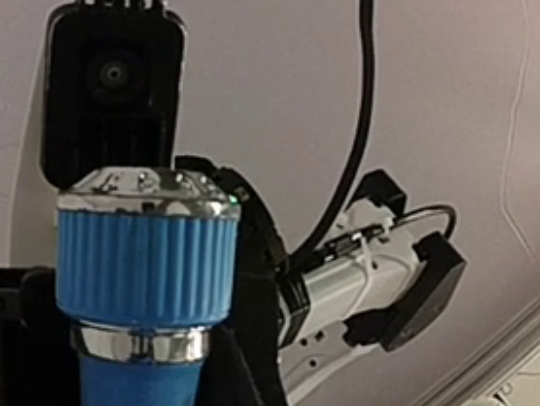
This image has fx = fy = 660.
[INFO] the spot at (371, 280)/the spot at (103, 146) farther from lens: The spot at (371, 280).
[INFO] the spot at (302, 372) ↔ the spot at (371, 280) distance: 0.17 m.
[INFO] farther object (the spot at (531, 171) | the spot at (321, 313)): The spot at (531, 171).
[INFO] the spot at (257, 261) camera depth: 0.27 m.
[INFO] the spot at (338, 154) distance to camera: 0.74 m.
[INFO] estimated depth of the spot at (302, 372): 0.53 m.
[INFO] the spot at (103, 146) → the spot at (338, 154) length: 0.58 m.
